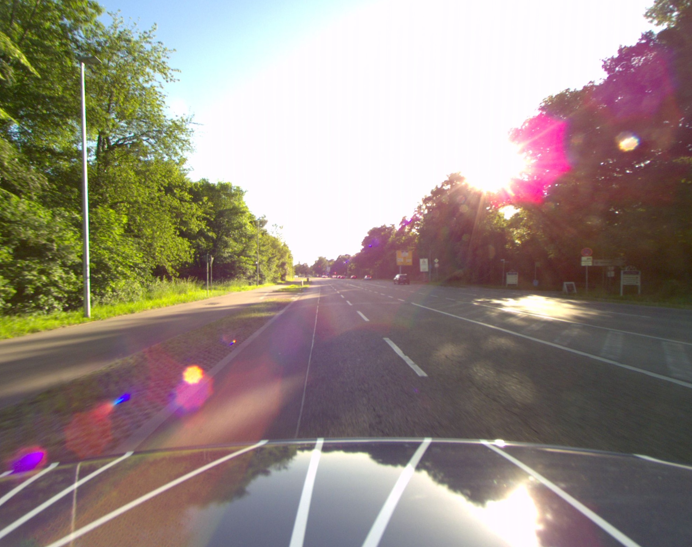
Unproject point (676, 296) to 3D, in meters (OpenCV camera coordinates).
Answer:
(18.55, 1.35, 19.55)

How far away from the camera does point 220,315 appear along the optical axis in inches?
509

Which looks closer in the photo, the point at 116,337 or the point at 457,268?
the point at 116,337

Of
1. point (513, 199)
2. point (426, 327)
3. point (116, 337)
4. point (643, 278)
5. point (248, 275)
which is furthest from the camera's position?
point (248, 275)

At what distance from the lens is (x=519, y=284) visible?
36.4 m

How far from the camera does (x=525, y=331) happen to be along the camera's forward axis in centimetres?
936

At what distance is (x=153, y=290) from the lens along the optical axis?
53.1 feet

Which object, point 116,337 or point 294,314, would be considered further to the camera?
point 294,314

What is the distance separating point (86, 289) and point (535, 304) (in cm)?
1999

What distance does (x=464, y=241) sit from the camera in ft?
151

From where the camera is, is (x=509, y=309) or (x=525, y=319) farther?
(x=509, y=309)

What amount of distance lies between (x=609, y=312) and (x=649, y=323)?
3149 mm

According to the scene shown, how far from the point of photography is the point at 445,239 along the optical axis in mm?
57078

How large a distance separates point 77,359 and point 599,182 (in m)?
28.4

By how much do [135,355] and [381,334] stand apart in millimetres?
6079

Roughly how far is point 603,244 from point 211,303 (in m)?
26.7

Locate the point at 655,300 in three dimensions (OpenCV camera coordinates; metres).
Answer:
(17.34, 1.54, 19.44)

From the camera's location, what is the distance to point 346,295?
84.5 feet

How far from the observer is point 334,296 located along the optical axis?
81.4ft

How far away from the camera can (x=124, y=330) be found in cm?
919

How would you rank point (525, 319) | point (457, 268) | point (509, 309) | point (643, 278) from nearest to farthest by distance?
point (525, 319) → point (509, 309) → point (643, 278) → point (457, 268)

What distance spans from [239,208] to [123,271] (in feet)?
80.8

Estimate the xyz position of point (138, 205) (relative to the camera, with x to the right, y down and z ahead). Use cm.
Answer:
(-1346, -437, 1960)
